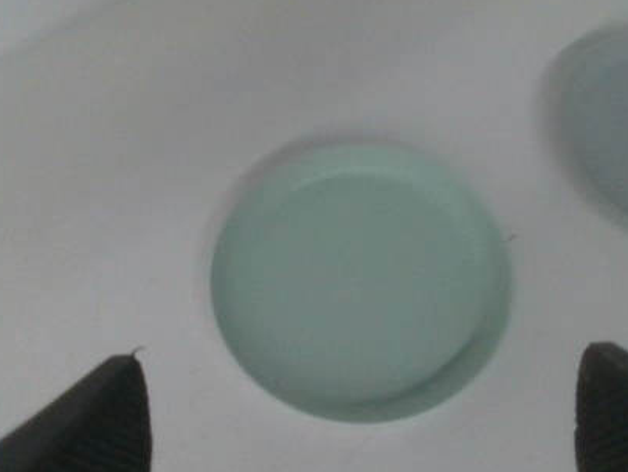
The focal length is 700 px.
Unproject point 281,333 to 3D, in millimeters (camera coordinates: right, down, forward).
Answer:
(-20, 60, 434)

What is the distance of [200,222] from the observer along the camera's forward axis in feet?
1.568

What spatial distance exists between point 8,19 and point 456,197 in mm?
343

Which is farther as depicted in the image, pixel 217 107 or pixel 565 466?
pixel 217 107

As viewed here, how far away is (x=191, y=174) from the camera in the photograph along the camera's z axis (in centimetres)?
49.7

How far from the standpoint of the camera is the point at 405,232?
18.34 inches

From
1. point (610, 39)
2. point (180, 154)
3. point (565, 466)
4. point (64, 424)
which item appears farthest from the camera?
point (610, 39)

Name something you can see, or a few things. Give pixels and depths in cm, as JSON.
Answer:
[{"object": "green bowl", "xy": [362, 288], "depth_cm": 44.7}]

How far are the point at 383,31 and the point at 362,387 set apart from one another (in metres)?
0.293

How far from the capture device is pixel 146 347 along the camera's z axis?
0.437 m

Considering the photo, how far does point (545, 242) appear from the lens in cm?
46.7

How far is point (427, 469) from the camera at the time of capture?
0.400 meters

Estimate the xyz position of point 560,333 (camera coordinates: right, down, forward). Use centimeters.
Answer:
(15.5, 6.1, 43.7)

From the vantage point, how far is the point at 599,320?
0.441 m

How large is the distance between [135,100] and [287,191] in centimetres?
14.3

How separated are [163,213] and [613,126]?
331 mm

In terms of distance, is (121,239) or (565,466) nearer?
(565,466)

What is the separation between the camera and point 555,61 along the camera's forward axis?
1.779ft
